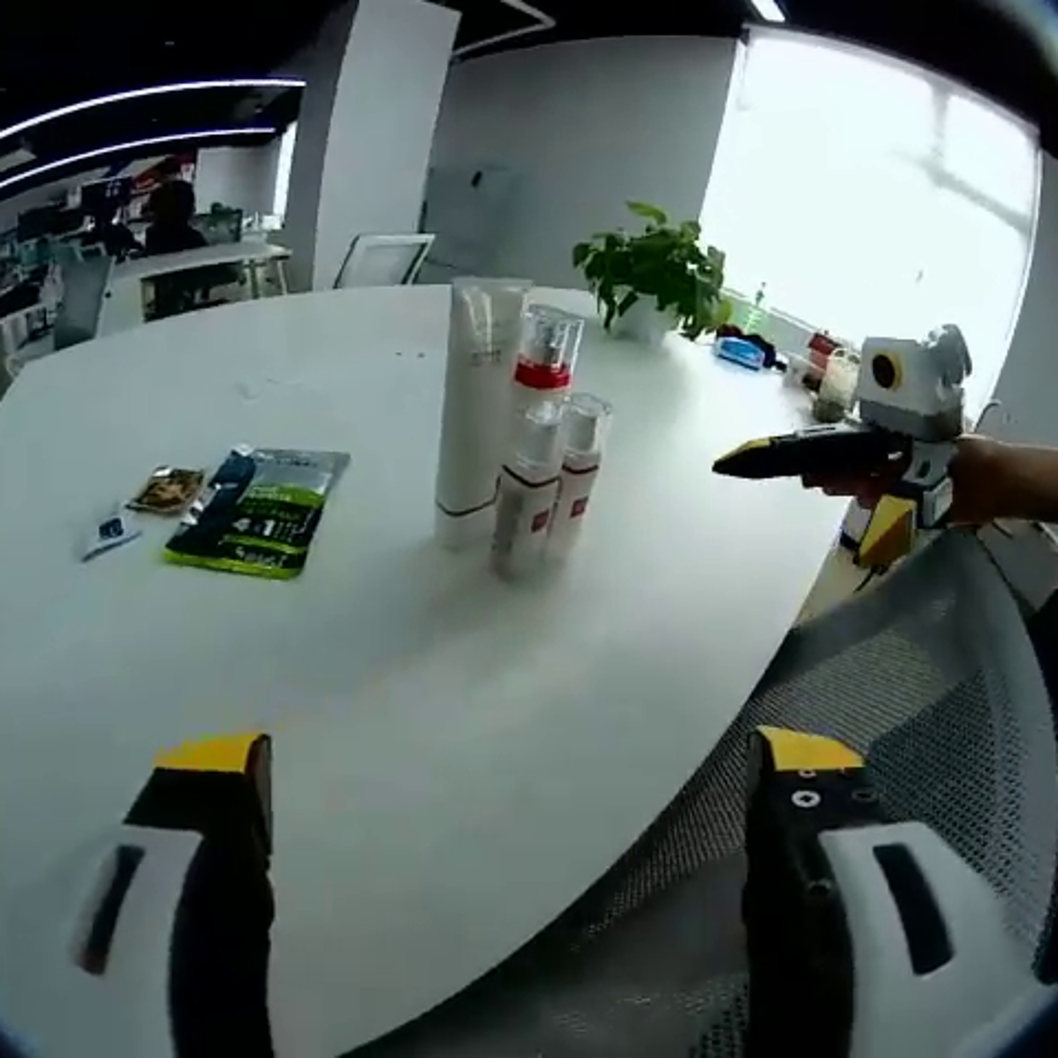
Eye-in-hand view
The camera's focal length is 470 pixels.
- the small bottle at pixel (527, 494) breadth (centimeters): 3.7
- measured depth of the small bottle at pixel (527, 494) (centimeters): 27.3
